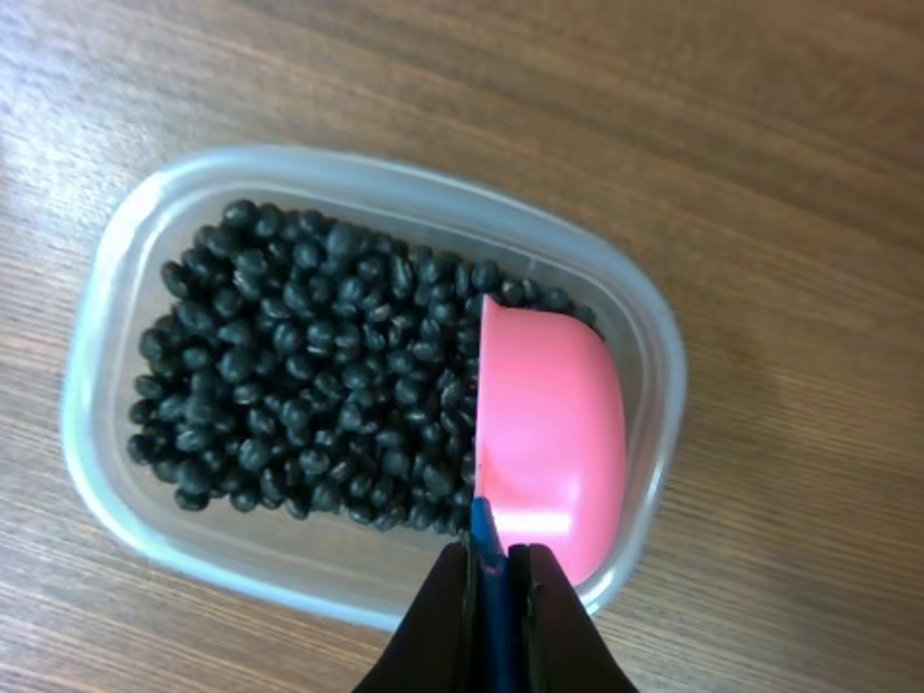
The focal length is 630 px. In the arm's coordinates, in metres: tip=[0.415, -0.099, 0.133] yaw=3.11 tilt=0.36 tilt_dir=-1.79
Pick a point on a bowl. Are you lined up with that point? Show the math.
Bowl: pixel (316, 564)
Spot straight below the gripper: (478, 429)
Error right in the image ~ -0.047 m
Error up in the image ~ -0.034 m
Image right, in the arm's axes = (cos(yaw), sin(yaw)) = (cos(3.11), sin(3.11)) = (-1.000, 0.032)
Image up, in the arm's axes = (-sin(yaw), cos(yaw)) = (-0.032, -1.000)
Move = error right * image right + error up * image up = -0.047 * (-1.000, 0.032) + (-0.034) * (-0.032, -1.000) = (0.048, 0.032) m
Target = tip + move = (0.415, -0.099) + (0.048, 0.032) = (0.463, -0.067) m
Length of the move = sqrt(0.048**2 + 0.032**2) = 0.058 m
Lined up (within 0.02 m)? 0.058 >= 0.02, so no
